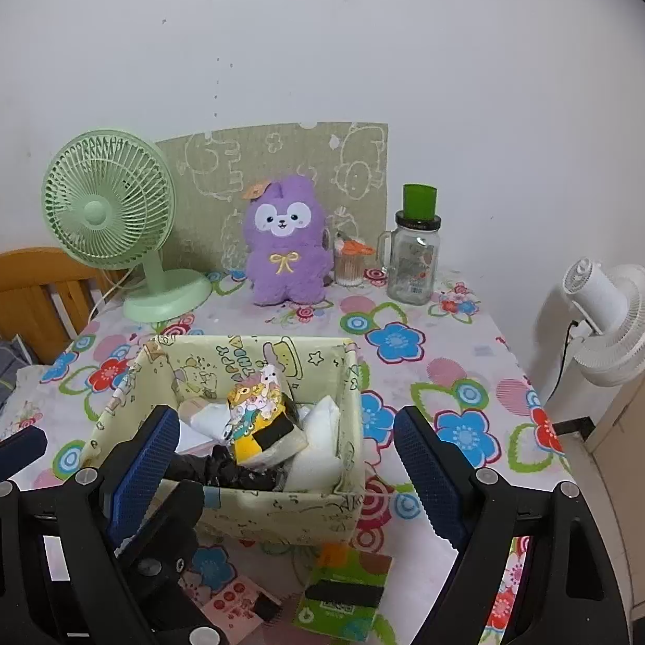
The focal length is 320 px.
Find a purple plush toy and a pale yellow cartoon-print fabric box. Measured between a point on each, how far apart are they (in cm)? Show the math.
Purple plush toy: at (289, 262), depth ≈ 48.8 cm
Pale yellow cartoon-print fabric box: at (173, 368), depth ≈ 31.4 cm
Gap across the image ≈ 18.5 cm
Depth gap = 48.8 - 31.4 = 17.4 cm
Distance = √(gap across the image² + depth gap²) = √(18.5² + 17.4²) = 25.4 cm
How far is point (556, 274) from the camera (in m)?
0.56
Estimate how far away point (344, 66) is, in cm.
40.9
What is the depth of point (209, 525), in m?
0.20
